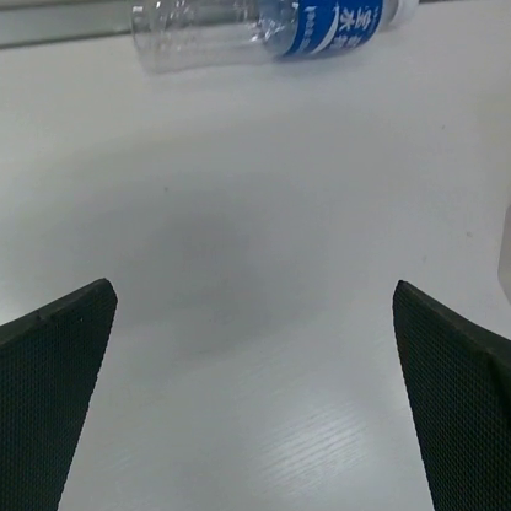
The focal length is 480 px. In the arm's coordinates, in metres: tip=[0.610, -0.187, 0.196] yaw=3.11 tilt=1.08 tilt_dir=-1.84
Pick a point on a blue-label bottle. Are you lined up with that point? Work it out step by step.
Blue-label bottle: at (270, 12)
Spot straight below the gripper: (152, 297)
Gap right in the picture ≈ 0.064 m
Gap up in the picture ≈ 0.192 m
Picture right, in the arm's axes = (cos(yaw), sin(yaw)) = (cos(3.11), sin(3.11)) = (-1.000, 0.032)
Picture up, in the arm's axes = (-sin(yaw), cos(yaw)) = (-0.032, -1.000)
Move = gap right × picture right + gap up × picture up = 0.064 × (-1.000, 0.032) + 0.192 × (-0.032, -1.000) = (-0.070, -0.190) m
New position = tip + move = (0.610, -0.187) + (-0.070, -0.190) = (0.540, -0.377) m
Distance to move = √((-0.070)² + (-0.190)²) = 0.202 m
Lined up (within 0.02 m)? 0.202 ≥ 0.02, so no
